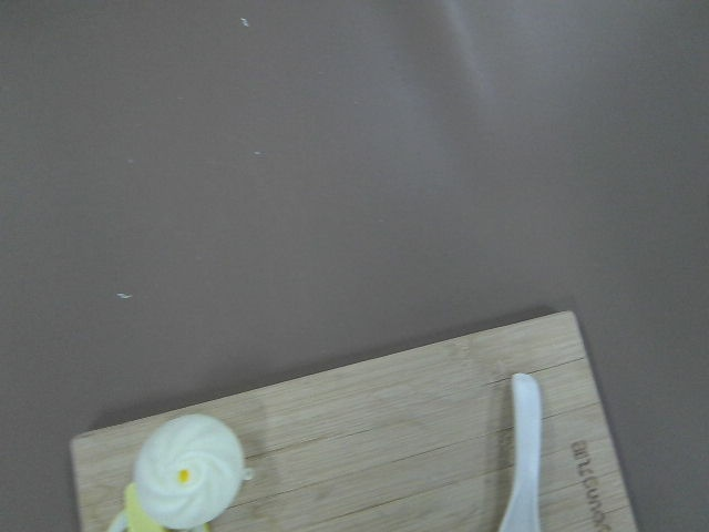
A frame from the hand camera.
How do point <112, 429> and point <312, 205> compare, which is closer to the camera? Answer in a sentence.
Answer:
It looks like point <112, 429> is nearer.
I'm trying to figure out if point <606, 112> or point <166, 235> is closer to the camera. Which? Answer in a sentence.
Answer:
Point <166, 235> is closer.
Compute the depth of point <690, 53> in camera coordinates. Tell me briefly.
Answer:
Estimated at 17 in.
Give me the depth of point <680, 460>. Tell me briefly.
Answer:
Around 14 in.
